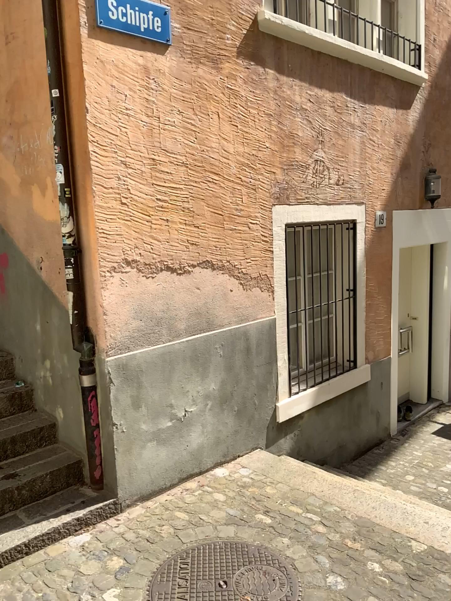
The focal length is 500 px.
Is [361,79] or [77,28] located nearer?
[77,28]

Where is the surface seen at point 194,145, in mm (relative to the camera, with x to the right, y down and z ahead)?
(-205, -997, 3250)

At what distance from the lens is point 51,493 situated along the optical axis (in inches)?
120

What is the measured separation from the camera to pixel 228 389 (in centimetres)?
366

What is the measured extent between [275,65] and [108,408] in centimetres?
273

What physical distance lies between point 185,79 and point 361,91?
7.02ft

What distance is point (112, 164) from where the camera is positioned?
2.82 meters

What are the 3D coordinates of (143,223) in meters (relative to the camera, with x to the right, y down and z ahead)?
(-0.50, -0.46, 3.01)

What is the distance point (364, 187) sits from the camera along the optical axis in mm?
4785

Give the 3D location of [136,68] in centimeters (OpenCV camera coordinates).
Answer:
(-52, -133, 288)

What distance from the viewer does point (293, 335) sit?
4.61 m

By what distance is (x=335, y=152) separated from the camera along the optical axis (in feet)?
14.5

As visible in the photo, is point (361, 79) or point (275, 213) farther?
point (361, 79)

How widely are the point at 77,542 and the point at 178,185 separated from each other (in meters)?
2.16

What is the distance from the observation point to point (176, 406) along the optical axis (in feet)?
10.9

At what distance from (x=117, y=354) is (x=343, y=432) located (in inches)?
109

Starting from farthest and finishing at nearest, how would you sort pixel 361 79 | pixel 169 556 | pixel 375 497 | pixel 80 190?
1. pixel 361 79
2. pixel 375 497
3. pixel 80 190
4. pixel 169 556

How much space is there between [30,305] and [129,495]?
4.78 feet

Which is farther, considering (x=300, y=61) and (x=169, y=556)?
(x=300, y=61)

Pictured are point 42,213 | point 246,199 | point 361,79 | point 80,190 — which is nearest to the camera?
point 80,190

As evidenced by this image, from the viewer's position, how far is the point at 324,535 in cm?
273

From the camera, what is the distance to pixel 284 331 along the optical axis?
162 inches

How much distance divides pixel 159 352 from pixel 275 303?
114 centimetres
